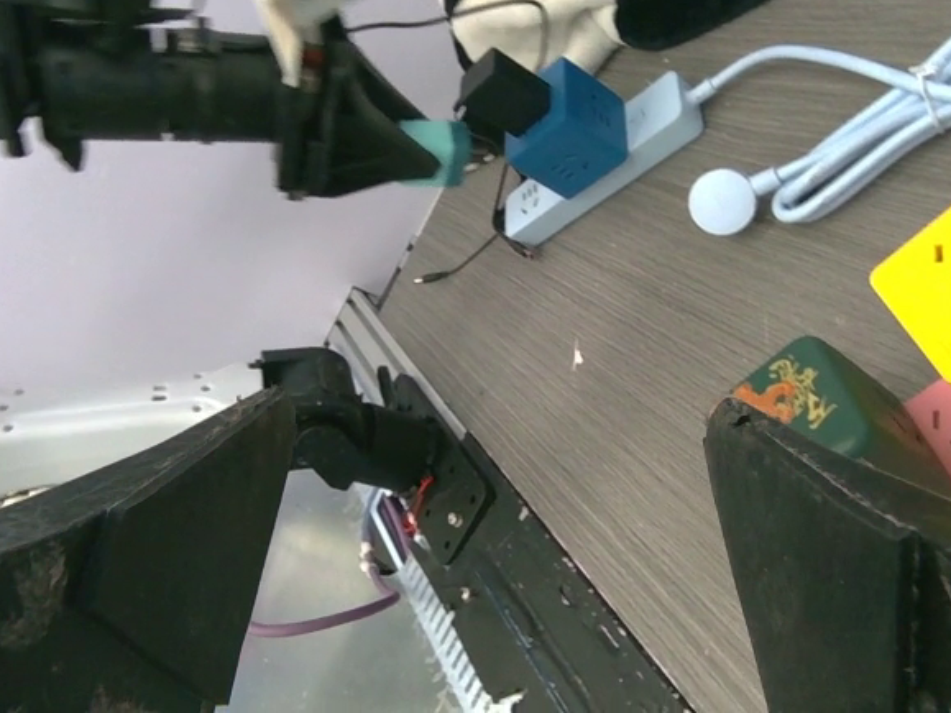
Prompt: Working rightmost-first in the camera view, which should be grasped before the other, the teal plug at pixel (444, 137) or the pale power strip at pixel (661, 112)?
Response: The pale power strip

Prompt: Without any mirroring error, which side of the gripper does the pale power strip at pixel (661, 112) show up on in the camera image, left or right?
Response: Right

